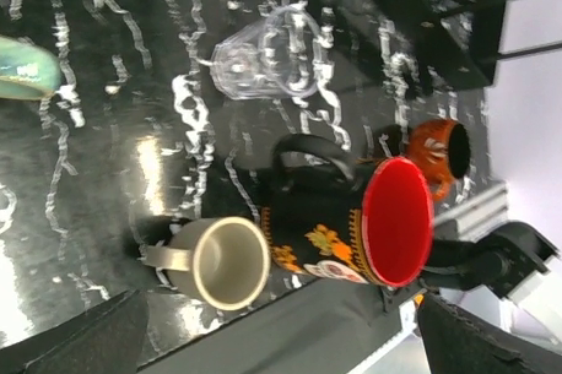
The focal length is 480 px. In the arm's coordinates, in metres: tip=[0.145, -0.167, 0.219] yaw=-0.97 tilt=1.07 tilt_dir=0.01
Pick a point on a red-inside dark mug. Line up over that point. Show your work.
Red-inside dark mug: pixel (342, 220)
Where the gripper would land: (40, 252)
Offset right in the image ≈ 0.184 m
Offset up in the image ≈ 0.022 m
Image right, in the arm's axes = (cos(yaw), sin(yaw)) = (cos(-0.97), sin(-0.97)) = (0.565, -0.825)
Image up, in the arm's axes = (-sin(yaw), cos(yaw)) = (0.825, 0.565)
Move = offset right × image right + offset up × image up = 0.184 × (0.565, -0.825) + 0.022 × (0.825, 0.565) = (0.122, -0.139) m
Goal = tip + move = (0.145, -0.167) + (0.122, -0.139) = (0.267, -0.306) m
Distance to move = √(0.122² + (-0.139)²) = 0.185 m
Lined up to begin with (within 0.02 m)? 0.185 ≥ 0.02, so no
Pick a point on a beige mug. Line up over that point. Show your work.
Beige mug: pixel (215, 260)
Where the gripper would land: (40, 252)
Offset right in the image ≈ 0.132 m
Offset up in the image ≈ -0.013 m
Image right, in the arm's axes = (cos(yaw), sin(yaw)) = (cos(-0.97), sin(-0.97)) = (0.565, -0.825)
Image up, in the arm's axes = (-sin(yaw), cos(yaw)) = (0.825, 0.565)
Move = offset right × image right + offset up × image up = 0.132 × (0.565, -0.825) + (-0.013) × (0.825, 0.565) = (0.064, -0.116) m
Goal = tip + move = (0.145, -0.167) + (0.064, -0.116) = (0.209, -0.283) m
Distance to move = √(0.064² + (-0.116)²) = 0.132 m
Lined up to begin with (within 0.02 m)? 0.132 ≥ 0.02, so no
